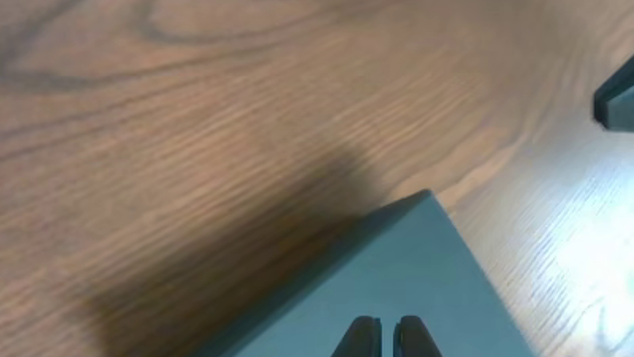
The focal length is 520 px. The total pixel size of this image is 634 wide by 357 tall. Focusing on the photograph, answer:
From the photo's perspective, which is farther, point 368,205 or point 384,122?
point 384,122

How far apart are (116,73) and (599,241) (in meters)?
0.496

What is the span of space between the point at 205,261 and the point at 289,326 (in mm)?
97

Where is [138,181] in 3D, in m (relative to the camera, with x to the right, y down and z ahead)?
(-0.111, 0.002, 0.341)

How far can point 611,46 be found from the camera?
652 mm

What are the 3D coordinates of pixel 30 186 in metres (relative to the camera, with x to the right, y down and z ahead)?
(-0.161, 0.004, 0.315)

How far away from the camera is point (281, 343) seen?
267 mm

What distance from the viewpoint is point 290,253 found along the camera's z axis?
0.374 meters

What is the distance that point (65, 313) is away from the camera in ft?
1.005

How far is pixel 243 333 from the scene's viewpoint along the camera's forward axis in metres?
0.272

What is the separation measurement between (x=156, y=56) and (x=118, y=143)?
2.70 inches

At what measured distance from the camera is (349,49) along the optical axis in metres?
0.444

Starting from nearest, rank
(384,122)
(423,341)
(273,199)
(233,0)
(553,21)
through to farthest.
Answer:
(423,341) < (273,199) < (233,0) < (384,122) < (553,21)

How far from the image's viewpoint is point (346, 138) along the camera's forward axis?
0.419m

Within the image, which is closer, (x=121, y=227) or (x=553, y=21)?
(x=121, y=227)

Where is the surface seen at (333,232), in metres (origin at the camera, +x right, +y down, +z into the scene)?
(0.014, 0.040, 0.392)

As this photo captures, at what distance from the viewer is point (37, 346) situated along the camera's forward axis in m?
0.297

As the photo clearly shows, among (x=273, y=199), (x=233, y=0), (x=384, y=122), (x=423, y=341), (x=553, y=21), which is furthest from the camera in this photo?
(x=553, y=21)

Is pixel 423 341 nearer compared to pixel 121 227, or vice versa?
pixel 423 341

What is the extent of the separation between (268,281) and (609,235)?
0.404 meters

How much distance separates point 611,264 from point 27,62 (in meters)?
0.560

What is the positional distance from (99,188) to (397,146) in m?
0.230

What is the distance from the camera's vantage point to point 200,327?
33.5 centimetres
